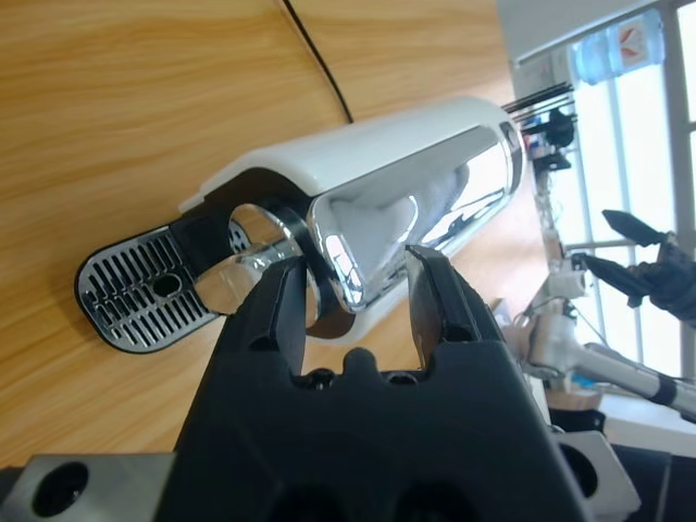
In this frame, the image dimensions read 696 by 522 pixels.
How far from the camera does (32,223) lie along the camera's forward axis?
0.212 m

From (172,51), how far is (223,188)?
0.653ft

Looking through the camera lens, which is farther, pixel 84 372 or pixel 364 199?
pixel 84 372

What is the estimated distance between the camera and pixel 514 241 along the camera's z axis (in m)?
0.768

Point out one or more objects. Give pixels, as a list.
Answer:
- chrome lever (408, 224)

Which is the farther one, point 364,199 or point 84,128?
point 84,128

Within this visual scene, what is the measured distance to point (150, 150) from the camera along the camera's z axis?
0.854 ft

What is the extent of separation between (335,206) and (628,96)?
2750mm

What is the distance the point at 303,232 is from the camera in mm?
133

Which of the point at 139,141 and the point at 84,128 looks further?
the point at 139,141

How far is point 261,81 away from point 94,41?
5.47 inches

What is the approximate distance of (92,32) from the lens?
231mm

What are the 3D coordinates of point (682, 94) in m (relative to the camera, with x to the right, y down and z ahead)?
(1.933, -1.110, 1.807)

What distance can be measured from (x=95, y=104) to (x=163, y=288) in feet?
0.474

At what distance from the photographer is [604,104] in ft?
6.757

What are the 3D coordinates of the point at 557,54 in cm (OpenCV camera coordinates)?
(124.5, -139.7, 195.0)

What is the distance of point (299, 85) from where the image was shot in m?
0.356

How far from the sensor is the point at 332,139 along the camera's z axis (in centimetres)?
14.8
